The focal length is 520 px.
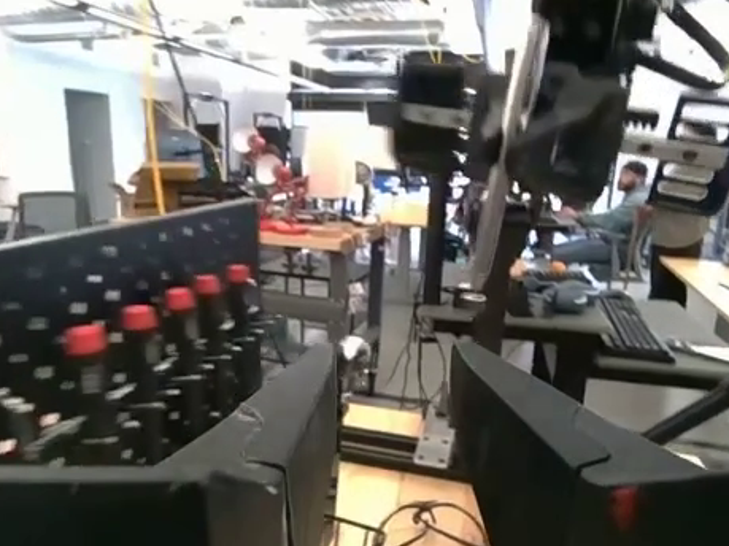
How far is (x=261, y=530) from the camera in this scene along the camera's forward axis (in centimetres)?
4.6

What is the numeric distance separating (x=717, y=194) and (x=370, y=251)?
2400 millimetres

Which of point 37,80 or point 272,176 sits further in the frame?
point 37,80

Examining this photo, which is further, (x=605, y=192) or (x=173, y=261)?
(x=173, y=261)

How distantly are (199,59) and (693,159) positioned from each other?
223.26 inches

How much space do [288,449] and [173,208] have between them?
2.566 m

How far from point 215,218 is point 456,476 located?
563mm

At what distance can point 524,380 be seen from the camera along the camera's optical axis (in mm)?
86

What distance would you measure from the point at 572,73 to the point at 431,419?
0.703 m

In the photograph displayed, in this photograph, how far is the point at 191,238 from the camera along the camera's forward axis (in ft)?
1.167

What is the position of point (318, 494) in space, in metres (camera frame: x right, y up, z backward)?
(-0.007, -0.034, -0.079)

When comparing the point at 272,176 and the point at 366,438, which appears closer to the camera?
the point at 366,438

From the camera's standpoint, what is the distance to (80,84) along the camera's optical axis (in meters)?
5.166

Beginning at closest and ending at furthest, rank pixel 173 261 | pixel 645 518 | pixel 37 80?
1. pixel 645 518
2. pixel 173 261
3. pixel 37 80

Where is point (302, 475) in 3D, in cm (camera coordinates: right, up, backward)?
(-0.8, -2.6, -6.5)

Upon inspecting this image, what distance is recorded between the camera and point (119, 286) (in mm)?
287

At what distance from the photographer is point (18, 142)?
4.933 m

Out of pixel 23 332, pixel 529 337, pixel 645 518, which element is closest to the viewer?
pixel 645 518

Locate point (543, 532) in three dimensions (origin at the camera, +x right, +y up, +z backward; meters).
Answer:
(0.024, -0.035, -0.068)

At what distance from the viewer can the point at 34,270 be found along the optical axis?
0.758ft

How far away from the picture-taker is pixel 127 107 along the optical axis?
5.350 meters

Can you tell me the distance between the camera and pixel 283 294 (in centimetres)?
246.3

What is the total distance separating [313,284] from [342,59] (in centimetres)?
338.5
